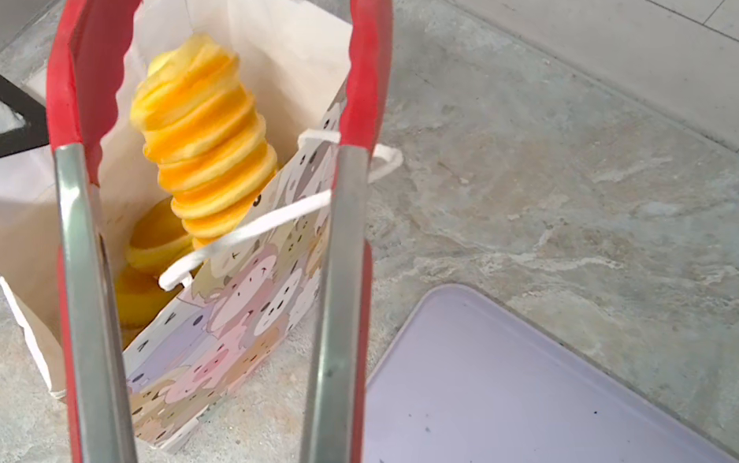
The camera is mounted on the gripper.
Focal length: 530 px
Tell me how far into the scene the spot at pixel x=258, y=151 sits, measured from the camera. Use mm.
237 millimetres
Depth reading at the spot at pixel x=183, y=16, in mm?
293 millimetres
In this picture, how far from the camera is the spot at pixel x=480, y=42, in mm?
643 millimetres
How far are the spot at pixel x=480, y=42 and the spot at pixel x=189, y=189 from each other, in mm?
487 millimetres
